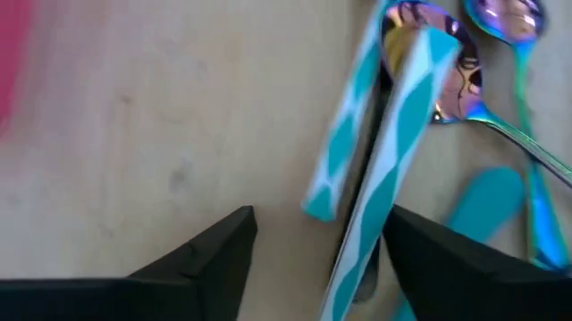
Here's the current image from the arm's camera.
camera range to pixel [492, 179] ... 110 mm.
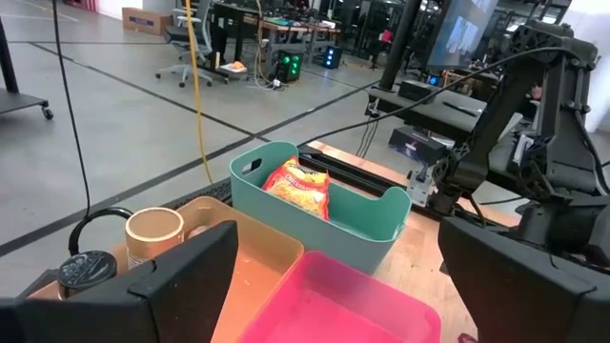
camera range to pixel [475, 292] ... 87 mm.
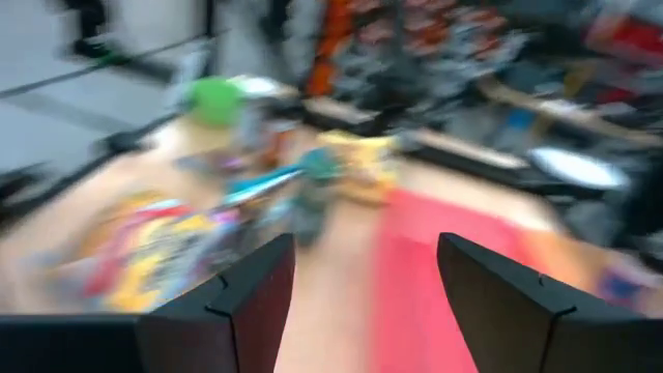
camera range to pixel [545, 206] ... 682 mm.
